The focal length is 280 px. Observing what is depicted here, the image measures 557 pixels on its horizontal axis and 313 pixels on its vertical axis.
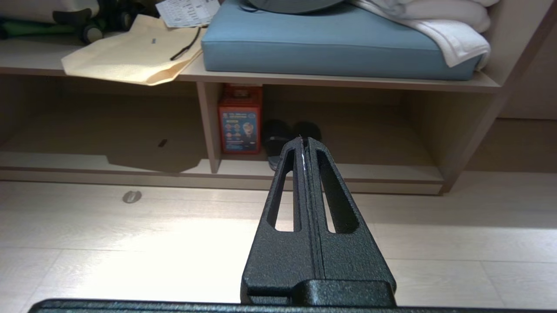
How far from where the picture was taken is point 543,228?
92.2 centimetres

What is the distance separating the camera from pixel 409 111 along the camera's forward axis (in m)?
1.24

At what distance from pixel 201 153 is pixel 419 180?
30.36 inches

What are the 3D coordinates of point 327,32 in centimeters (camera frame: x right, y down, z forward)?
(12.2, -32.7, 73.2)

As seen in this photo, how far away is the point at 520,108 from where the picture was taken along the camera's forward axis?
1357mm

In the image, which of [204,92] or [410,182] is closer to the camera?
[204,92]

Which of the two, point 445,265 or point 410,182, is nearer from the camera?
point 445,265

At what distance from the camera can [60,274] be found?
2.443ft

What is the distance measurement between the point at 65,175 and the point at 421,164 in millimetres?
1252

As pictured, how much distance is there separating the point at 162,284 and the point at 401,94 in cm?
120.7

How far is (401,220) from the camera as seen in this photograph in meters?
0.93

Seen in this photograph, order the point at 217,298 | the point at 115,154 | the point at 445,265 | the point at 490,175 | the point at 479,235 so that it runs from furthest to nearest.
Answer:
the point at 490,175 > the point at 115,154 > the point at 479,235 > the point at 445,265 > the point at 217,298

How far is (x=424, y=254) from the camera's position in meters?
0.84

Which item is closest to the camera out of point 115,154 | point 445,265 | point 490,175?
point 445,265

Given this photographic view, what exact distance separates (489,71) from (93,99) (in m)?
1.49

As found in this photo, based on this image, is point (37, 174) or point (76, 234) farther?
point (37, 174)

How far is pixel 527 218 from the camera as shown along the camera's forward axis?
94.7 centimetres

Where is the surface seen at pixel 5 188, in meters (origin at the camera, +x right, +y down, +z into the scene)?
(-0.934, 0.106, 0.951)

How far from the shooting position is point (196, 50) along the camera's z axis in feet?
2.66

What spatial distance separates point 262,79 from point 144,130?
624 millimetres

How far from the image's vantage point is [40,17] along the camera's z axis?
0.77m

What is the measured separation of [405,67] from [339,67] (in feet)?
0.56

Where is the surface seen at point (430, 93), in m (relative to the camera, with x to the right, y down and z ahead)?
(0.569, -0.244, 1.065)
